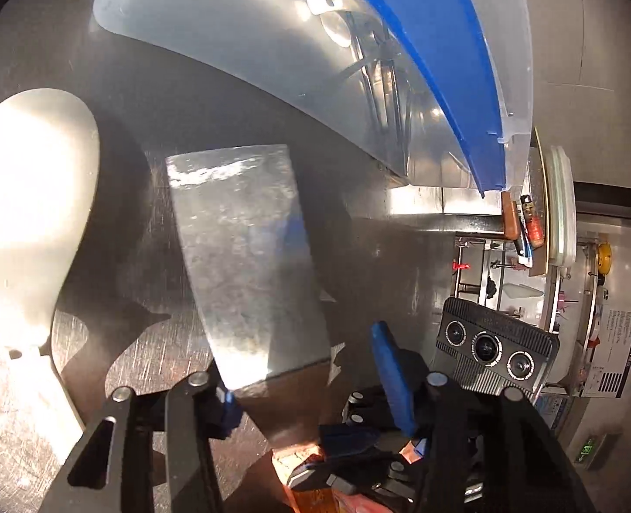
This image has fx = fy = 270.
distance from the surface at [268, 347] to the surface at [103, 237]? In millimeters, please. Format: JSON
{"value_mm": 80}
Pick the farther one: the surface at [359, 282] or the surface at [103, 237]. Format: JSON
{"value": "surface at [359, 282]"}
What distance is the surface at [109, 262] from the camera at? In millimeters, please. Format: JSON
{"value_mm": 86}
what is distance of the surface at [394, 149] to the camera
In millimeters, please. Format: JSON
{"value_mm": 275}
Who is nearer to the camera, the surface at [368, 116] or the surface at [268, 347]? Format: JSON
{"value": "surface at [268, 347]"}
